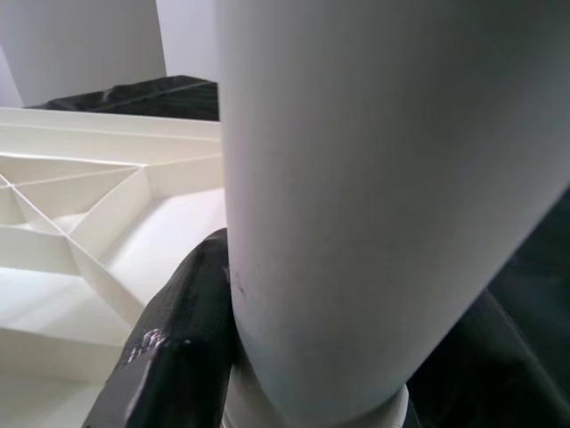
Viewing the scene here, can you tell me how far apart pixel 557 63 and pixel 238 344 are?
0.060m

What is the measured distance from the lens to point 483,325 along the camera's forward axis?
60 mm

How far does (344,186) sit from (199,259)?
35 millimetres

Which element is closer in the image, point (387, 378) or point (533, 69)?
point (533, 69)

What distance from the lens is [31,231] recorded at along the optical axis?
22.3 centimetres

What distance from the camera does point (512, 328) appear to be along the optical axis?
6.1 cm

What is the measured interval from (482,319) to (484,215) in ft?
0.074

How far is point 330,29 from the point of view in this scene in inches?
1.52

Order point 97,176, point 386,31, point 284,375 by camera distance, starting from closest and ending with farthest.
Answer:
point 386,31
point 284,375
point 97,176

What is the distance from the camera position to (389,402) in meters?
0.064

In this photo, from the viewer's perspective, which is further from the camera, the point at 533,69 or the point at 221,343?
the point at 221,343

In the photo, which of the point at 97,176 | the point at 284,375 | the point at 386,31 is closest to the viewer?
the point at 386,31

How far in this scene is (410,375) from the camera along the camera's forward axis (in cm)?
6.2

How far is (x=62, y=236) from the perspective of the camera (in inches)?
8.77

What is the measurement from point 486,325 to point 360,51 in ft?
0.165

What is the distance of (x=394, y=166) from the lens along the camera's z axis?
44mm

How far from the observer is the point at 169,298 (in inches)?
2.42

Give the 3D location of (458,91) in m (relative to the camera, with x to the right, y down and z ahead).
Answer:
(0.019, -0.013, 0.039)

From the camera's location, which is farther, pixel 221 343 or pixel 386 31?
pixel 221 343

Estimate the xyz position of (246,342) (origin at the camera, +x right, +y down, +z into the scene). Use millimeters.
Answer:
(-6, 22, 60)

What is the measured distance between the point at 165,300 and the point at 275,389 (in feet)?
0.079

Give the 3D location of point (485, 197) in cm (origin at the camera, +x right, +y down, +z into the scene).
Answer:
(2.7, -0.2, 4.7)
